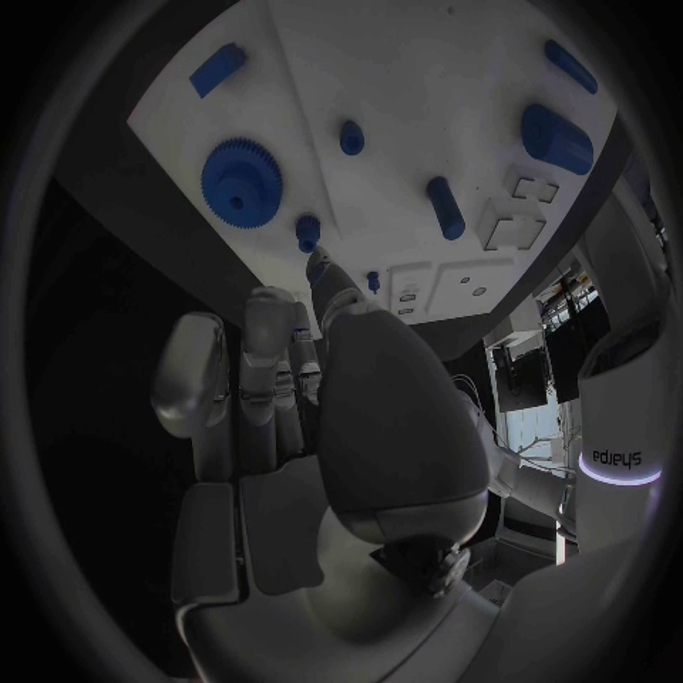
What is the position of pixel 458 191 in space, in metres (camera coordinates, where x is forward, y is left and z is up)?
(0.115, -0.095, 0.094)

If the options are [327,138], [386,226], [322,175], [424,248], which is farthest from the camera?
[424,248]

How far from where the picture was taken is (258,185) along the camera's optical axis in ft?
0.353

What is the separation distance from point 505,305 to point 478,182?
0.302 metres

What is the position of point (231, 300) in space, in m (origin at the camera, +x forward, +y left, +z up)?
(0.260, 0.160, 0.048)

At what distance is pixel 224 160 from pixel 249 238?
78mm

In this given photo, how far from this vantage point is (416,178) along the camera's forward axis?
0.110m

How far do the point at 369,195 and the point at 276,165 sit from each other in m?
0.070

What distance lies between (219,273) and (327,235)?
143 mm

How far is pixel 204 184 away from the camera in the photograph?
0.328ft

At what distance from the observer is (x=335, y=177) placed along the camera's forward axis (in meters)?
0.112

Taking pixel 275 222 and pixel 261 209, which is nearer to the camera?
pixel 261 209

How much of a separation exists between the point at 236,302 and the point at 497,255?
1.210 feet

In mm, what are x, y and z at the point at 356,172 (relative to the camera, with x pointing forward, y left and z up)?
(110, -13, 90)

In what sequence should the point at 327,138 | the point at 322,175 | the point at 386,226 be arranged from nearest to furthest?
the point at 327,138 < the point at 322,175 < the point at 386,226

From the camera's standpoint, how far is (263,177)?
4.24 inches

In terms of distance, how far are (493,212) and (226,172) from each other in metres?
0.218

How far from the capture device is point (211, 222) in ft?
0.468

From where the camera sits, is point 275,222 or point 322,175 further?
point 275,222

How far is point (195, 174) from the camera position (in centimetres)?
10.1

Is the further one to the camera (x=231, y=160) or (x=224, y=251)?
(x=224, y=251)

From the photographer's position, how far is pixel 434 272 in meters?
0.222

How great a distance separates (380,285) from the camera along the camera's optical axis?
0.248m
